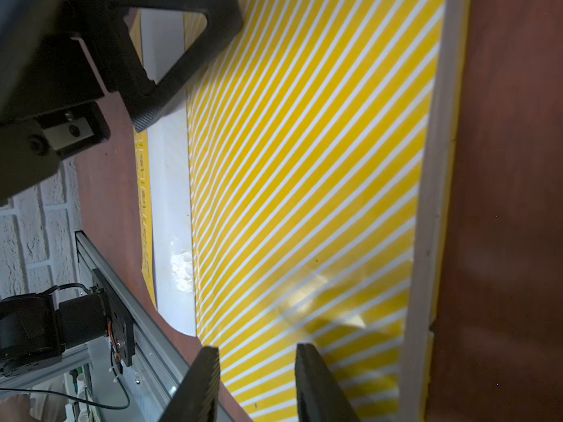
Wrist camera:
Prompt: distance camera the spot at pixel (400, 126)
Response: 0.082 m.

Prompt: distance camera the spot at pixel (531, 286)
Response: 0.073 m.

Prompt: distance camera the spot at pixel (244, 179)
Response: 0.134 m.

Prompt: distance camera the spot at pixel (554, 291)
Response: 0.071 m.

